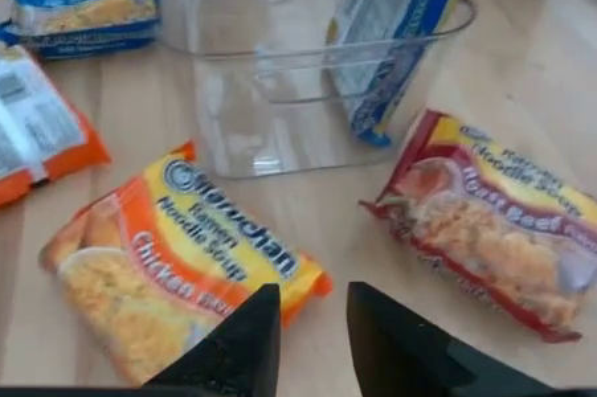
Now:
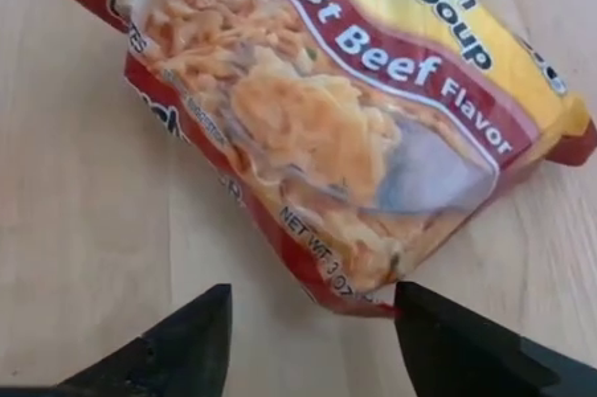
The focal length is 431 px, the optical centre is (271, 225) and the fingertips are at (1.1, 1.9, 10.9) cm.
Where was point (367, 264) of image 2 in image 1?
[567, 314]
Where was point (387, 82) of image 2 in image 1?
[538, 230]
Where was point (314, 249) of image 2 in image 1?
[538, 312]
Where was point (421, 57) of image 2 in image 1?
[550, 217]
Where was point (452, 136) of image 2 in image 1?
[578, 251]
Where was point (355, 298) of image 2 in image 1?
[563, 331]
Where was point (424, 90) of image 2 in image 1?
[556, 232]
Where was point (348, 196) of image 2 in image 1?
[546, 286]
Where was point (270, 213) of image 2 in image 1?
[511, 300]
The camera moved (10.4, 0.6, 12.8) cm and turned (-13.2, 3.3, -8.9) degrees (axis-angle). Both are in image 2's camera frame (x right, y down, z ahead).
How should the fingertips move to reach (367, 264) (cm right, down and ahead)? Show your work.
Match in image 1: (567, 314)
Lens distortion: small
With the camera's turn undone = (567, 314) rotated by (13.2, -3.3, 8.9) degrees = (515, 252)
Parallax in x = 515 - 367 = 148 px
Pixels from centre = 515 - 271 = 244 px
Depth = (focal length * move right - pixels from centre * move ahead) / parallax = (431 * 10.4 - 244 * 12.8) / 148 = (4482.4 - 3123.2) / 148 = 1359.2 / 148 = 9.2 cm
Right of the camera = (x - centre x) * depth / focal length = (367 - 271) * 9.2 / 431 = 2.0 cm
Down from the camera = (y - centre y) * depth / focal length = (264 - 225) * 9.2 / 431 = 0.8 cm
Offset = (right, down, depth) - fingertips = (2.0, 0.8, 9.2) - (1.1, 1.9, 10.9) = (0.9, -1.1, -1.7) cm
Would the fingertips close on that exact spot? maybe
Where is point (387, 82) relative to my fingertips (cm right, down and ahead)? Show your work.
Match in image 1: (538, 230)
Lens distortion: small
With the camera's turn undone = (538, 230) rotated by (13.2, -3.3, 8.9) degrees = (512, 170)
Parallax in x = 512 - 387 = 125 px
Pixels from centre = 512 - 271 = 241 px
Depth = (focal length * move right - pixels from centre * move ahead) / parallax = (431 * 10.4 - 241 * 12.8) / 125 = (4482.4 - 3084.8) / 125 = 1397.6 / 125 = 11.2 cm
Right of the camera = (x - centre x) * depth / focal length = (387 - 271) * 11.2 / 431 = 3.0 cm
Down from the camera = (y - centre y) * depth / focal length = (82 - 225) * 11.2 / 431 = -3.7 cm
Offset = (right, down, depth) - fingertips = (3.0, -3.7, 11.2) - (1.1, 1.9, 10.9) = (1.9, -5.6, 0.3) cm
Would the fingertips close on that exact spot? no
